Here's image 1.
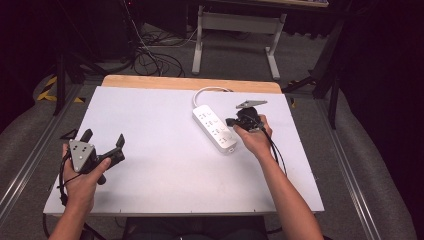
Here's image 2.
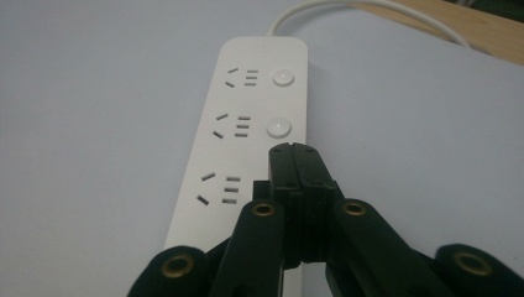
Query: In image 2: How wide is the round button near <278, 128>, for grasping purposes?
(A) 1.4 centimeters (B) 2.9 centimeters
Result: A
